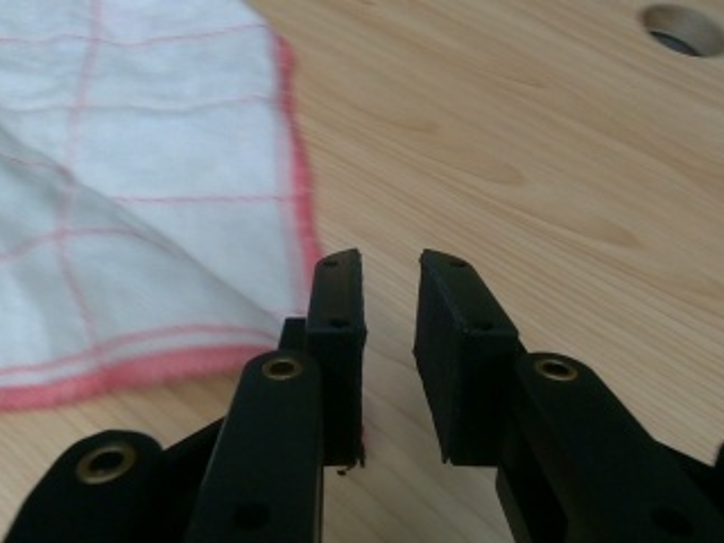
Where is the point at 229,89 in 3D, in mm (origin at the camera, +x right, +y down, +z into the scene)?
(-58, -80, 212)

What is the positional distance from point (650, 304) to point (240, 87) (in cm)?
18.5

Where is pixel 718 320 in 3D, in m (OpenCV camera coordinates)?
(0.127, 0.017, 0.180)

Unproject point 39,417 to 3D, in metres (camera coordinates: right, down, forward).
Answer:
(-0.091, 0.041, 0.134)

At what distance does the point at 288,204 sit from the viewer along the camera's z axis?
0.18 meters

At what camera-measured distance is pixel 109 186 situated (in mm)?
177

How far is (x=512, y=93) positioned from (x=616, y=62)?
2.71 inches

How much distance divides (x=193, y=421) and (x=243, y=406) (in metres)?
0.09

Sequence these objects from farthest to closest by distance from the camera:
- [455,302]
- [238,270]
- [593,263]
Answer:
[593,263] → [238,270] → [455,302]

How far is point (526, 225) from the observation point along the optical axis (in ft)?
0.63

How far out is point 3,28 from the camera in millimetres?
217

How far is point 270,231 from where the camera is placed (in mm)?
175

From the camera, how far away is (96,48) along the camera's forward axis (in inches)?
8.54

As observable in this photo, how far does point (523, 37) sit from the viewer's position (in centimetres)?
25.8

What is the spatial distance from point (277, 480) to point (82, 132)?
188 mm

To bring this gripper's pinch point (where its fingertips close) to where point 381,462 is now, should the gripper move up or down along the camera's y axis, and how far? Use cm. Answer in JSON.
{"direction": "down", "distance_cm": 4.8}

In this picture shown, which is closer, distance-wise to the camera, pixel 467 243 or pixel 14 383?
pixel 14 383

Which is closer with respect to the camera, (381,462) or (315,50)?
(381,462)

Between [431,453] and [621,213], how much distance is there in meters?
0.13

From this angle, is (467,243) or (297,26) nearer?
(467,243)

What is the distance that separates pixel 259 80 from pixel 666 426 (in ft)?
0.67

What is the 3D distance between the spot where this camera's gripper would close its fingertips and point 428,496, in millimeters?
63

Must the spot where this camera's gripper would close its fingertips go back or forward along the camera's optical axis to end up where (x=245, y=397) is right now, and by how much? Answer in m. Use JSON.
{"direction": "back", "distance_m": 0.047}

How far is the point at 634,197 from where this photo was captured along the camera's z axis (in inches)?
8.14

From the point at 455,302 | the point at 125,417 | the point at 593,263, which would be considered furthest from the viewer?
the point at 593,263

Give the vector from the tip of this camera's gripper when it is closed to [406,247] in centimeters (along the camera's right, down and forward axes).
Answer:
(1.2, -1.5, 6.7)

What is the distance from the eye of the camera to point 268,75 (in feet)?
0.72
